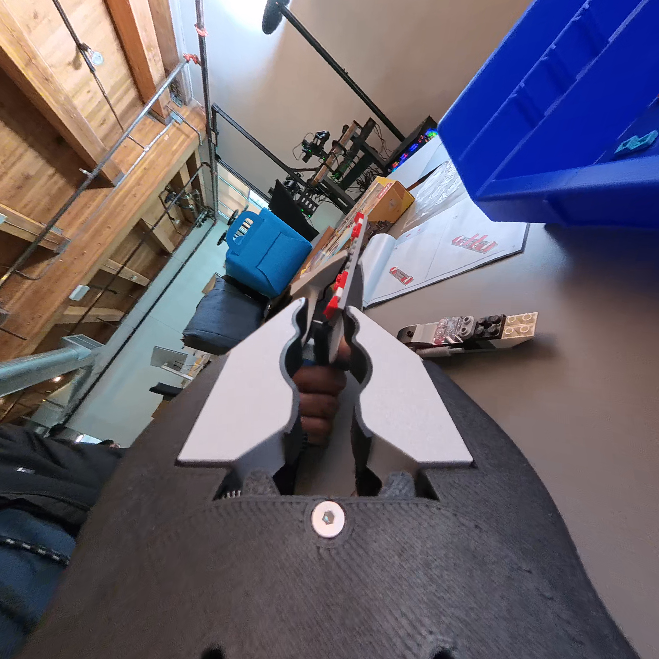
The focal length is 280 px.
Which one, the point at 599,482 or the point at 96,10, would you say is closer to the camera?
the point at 599,482

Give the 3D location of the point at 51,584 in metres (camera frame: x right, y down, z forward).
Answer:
(-0.210, 0.193, 0.209)

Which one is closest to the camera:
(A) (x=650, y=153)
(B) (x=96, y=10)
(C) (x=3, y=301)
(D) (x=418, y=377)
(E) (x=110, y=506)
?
(E) (x=110, y=506)

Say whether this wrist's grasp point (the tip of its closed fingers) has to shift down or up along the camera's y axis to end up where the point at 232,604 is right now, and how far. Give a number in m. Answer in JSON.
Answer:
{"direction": "down", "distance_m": 0.055}

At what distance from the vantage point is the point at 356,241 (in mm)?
199

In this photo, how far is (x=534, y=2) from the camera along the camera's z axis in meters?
0.16

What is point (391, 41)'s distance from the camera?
225.9 centimetres

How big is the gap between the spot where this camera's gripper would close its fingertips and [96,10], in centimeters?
455.2

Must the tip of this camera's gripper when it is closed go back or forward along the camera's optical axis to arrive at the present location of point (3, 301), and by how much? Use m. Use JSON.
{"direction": "forward", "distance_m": 3.478}

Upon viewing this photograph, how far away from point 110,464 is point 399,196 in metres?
0.57

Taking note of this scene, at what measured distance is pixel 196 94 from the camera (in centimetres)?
420.5

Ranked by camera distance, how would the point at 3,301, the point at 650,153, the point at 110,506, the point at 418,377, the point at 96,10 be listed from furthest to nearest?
the point at 3,301 > the point at 96,10 > the point at 650,153 > the point at 418,377 > the point at 110,506

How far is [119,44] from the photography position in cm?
308.6

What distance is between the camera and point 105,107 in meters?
3.43

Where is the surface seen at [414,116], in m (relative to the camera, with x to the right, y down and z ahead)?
(0.824, -2.062, 2.682)

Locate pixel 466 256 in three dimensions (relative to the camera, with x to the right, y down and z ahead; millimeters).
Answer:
(125, -67, 253)

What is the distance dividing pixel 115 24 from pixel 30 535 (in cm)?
475.5

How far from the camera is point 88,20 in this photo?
265.0cm

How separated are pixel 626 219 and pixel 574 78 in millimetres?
125

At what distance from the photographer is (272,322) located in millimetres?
112

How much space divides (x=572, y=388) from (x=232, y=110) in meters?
5.10

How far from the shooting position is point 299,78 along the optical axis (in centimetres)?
295.0

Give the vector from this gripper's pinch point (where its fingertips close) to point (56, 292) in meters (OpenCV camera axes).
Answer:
(-3.834, -0.498, 3.726)

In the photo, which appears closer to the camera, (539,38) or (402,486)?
(402,486)

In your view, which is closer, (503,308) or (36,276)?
(503,308)

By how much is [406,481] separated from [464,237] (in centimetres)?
27.5

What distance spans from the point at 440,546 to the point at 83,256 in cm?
540.9
